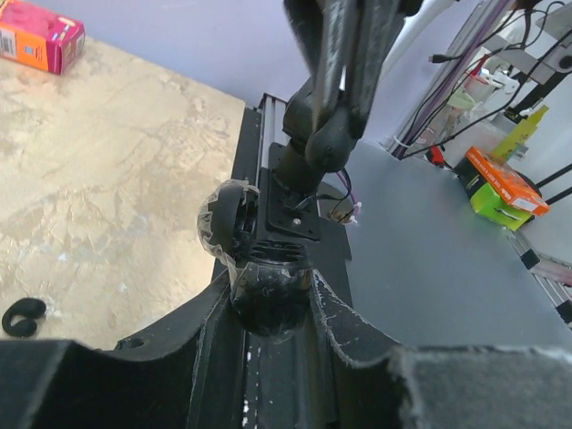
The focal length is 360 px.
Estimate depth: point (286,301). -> 10.0 cm
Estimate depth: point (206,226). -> 10.3 cm
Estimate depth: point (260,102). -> 71.3 cm
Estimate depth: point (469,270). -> 53.1 cm
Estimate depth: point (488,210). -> 69.8 cm
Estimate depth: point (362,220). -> 50.9 cm
